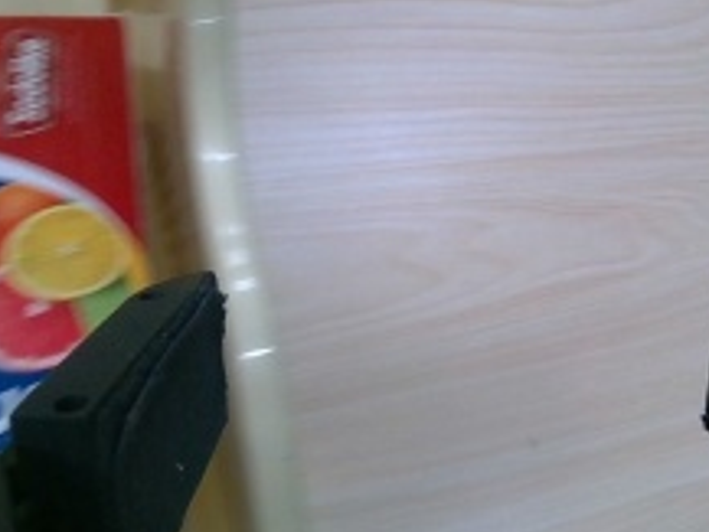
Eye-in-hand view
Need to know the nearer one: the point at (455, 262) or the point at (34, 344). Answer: the point at (34, 344)
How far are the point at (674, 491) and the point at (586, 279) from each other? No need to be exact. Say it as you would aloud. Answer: five inches
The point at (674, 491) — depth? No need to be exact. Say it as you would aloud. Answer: fourteen inches
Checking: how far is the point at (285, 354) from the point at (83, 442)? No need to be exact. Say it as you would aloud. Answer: ten inches
